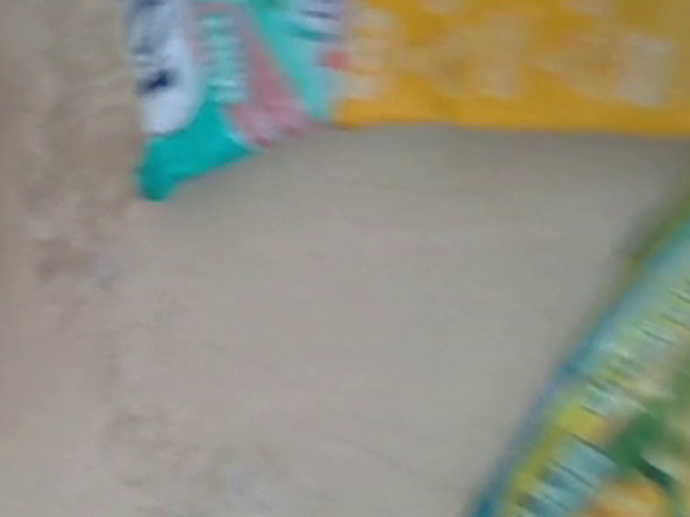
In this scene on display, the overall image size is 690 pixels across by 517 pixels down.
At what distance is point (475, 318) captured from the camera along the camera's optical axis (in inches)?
10.58

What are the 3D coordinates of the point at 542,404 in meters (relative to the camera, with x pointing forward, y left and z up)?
(0.245, -0.052, -0.040)

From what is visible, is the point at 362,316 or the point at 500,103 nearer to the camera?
the point at 500,103

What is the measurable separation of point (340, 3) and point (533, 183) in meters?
0.080

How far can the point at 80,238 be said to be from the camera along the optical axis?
1.168ft

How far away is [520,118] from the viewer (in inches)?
9.29

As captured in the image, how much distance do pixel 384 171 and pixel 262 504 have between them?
0.391 ft

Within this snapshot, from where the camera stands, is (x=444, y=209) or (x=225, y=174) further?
(x=225, y=174)

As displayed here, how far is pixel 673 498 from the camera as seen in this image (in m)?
0.213

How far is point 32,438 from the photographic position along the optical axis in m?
0.355

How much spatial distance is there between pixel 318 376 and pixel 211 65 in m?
0.110

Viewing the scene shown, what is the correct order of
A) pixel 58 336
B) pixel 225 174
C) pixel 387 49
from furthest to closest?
pixel 58 336
pixel 225 174
pixel 387 49

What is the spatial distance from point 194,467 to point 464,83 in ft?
0.538

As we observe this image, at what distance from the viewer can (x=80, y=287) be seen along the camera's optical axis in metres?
0.352

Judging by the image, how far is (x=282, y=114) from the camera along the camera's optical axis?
0.287 metres

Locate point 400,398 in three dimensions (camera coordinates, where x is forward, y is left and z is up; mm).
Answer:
(276, -17, -44)

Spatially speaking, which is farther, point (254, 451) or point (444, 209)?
point (254, 451)

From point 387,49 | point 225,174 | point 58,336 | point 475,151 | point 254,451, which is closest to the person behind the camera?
point 387,49

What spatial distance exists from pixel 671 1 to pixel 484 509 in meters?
0.134

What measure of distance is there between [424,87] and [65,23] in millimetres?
206

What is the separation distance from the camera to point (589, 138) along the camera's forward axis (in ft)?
0.856

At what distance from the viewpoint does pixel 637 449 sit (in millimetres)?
222

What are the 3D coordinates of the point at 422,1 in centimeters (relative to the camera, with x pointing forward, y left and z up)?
(24.5, -2.0, 6.8)
